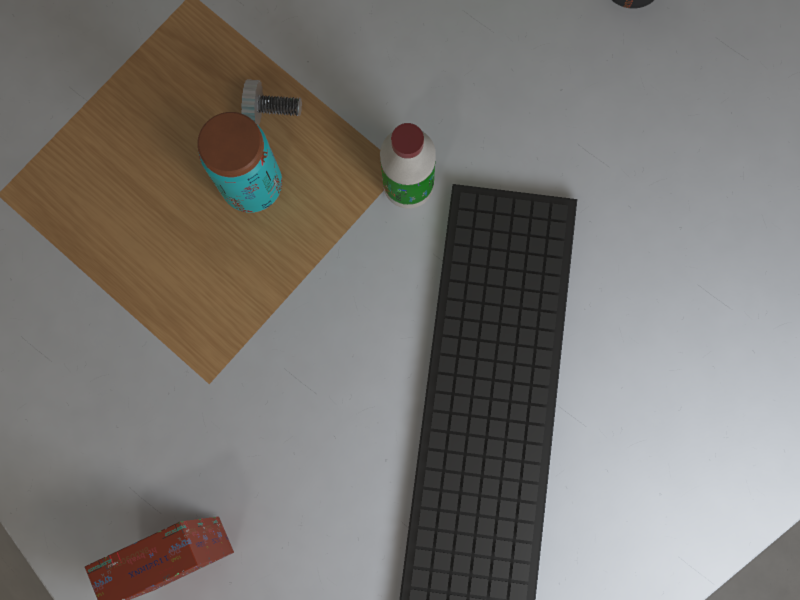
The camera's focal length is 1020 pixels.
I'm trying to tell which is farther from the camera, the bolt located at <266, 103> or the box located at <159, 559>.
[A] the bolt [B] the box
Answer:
[A]
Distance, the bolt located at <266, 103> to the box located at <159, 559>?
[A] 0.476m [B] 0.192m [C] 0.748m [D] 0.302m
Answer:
[A]
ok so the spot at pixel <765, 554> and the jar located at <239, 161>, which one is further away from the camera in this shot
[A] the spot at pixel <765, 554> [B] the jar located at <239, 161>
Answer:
[A]
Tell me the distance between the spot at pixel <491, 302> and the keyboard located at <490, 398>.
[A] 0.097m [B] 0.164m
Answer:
[A]
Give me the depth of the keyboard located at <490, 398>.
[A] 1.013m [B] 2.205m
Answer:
[A]
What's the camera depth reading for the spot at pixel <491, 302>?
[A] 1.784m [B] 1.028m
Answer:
[B]
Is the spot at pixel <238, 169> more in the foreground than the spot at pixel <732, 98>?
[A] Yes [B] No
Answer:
[A]
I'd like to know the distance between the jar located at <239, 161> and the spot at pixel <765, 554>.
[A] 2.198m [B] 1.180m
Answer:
[B]
